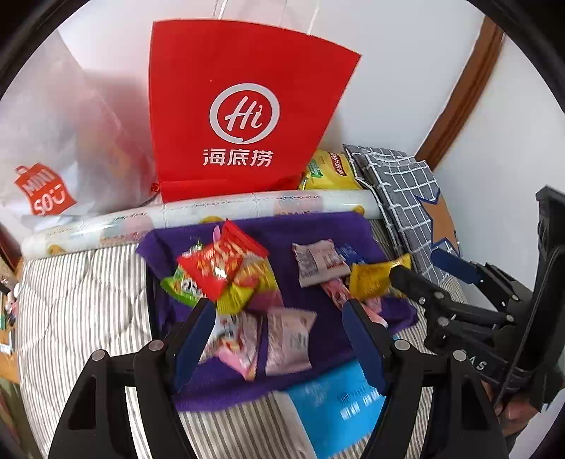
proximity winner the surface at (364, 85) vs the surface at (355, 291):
surface at (355, 291)
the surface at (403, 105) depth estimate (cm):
37.7
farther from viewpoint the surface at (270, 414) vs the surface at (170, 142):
surface at (170, 142)
